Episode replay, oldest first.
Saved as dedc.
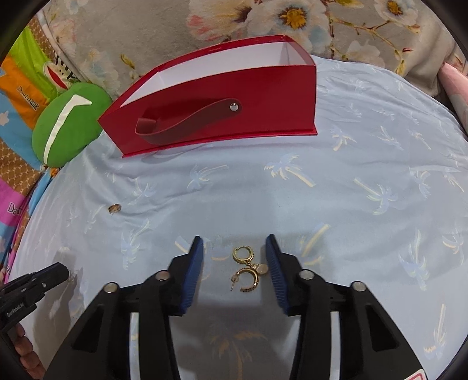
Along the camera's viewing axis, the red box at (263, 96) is 17.5 cm out.
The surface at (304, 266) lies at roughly 11.5 cm from the camera.
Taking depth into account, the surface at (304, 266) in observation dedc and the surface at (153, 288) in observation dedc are 9.8 cm apart.
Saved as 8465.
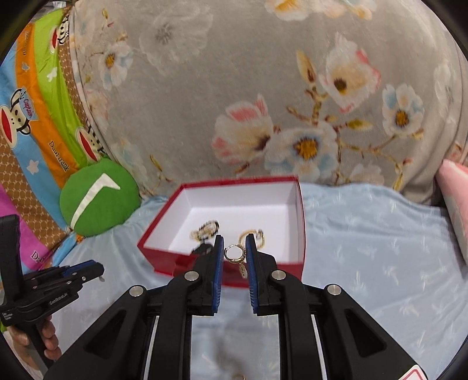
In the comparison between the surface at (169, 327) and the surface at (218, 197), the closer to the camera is the surface at (169, 327).
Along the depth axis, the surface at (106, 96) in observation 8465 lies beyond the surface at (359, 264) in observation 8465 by 13.3 cm.
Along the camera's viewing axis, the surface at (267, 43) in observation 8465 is 28.9 cm out.
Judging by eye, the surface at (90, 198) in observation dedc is 22.8 cm from the camera.
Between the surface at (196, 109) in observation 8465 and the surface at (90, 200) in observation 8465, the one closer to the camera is the surface at (196, 109) in observation 8465.
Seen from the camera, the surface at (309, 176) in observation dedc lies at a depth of 16.5 cm.
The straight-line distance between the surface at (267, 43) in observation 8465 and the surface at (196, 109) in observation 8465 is 24.7 cm.
